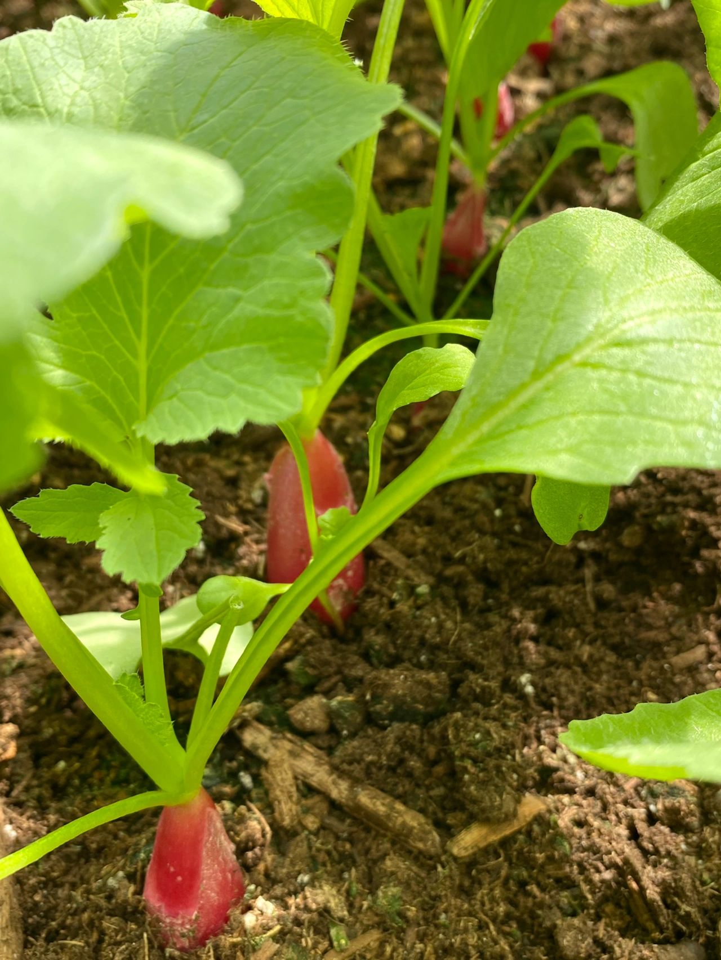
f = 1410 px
length estimate for the green stem at [307, 594]: 7.2 cm
the emerging seedling leaf at [128, 643] grip opening: 1.5 cm
deeper of the red radish root at [294, 520] and the green stem at [307, 594]: the red radish root
